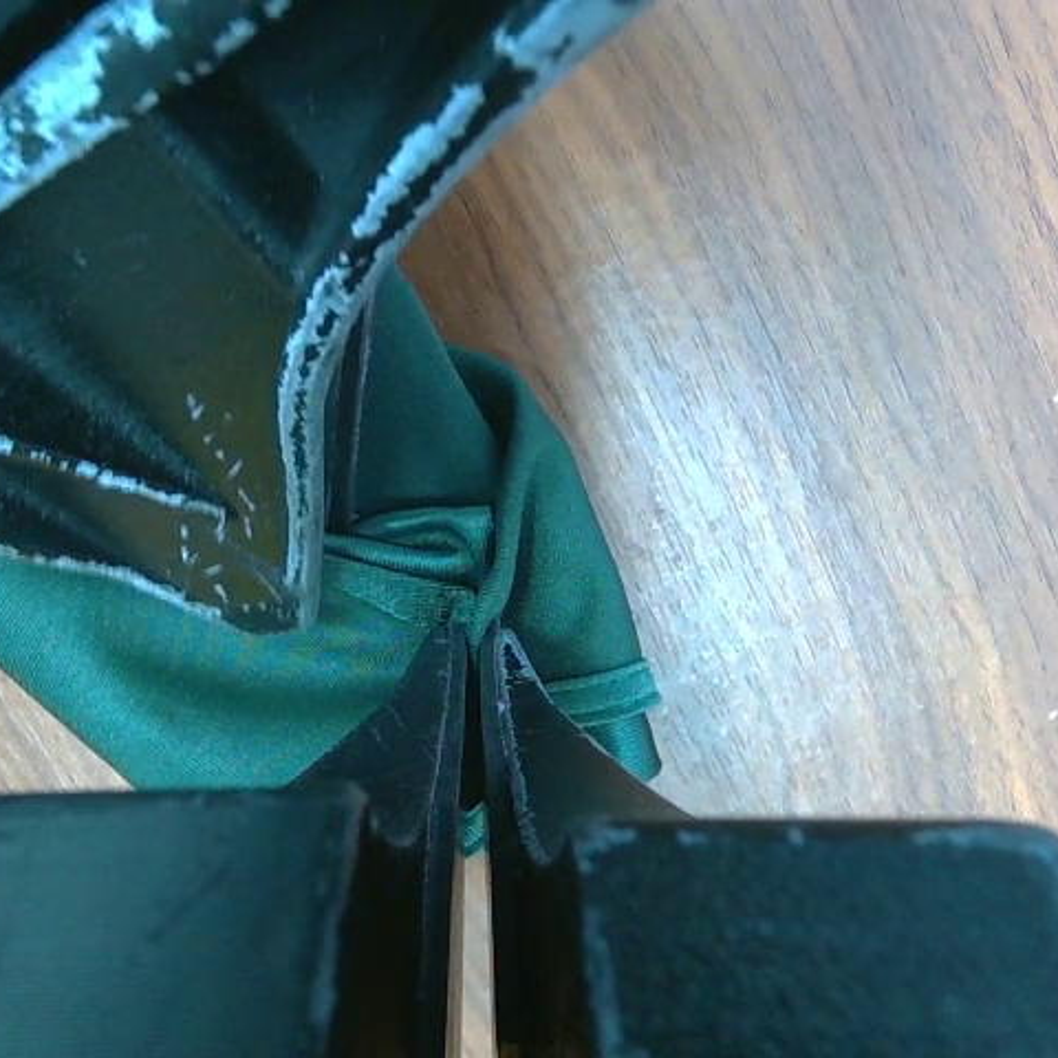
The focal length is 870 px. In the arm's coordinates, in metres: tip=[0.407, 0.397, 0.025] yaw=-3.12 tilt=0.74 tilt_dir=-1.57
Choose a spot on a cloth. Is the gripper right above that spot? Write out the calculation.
Cloth: at (477, 530)
Where the gripper would land: (474, 634)
Gap right in the image ≈ 0.000 m
Gap up in the image ≈ 0.021 m
Image right, in the arm's axes = (cos(yaw), sin(yaw)) = (cos(-3.12), sin(-3.12)) = (-1.000, -0.022)
Image up, in the arm's axes = (-sin(yaw), cos(yaw)) = (0.022, -1.000)
Move = gap right × image right + gap up × image up = 0.000 × (-1.000, -0.022) + 0.021 × (0.022, -1.000) = (0.000, -0.021) m
Goal = tip + move = (0.407, 0.397) + (0.000, -0.021) = (0.407, 0.376) m
Distance to move = √(0.000² + (-0.021)²) = 0.021 m
Lined up (within 0.02 m)? 0.021 ≥ 0.02, so no
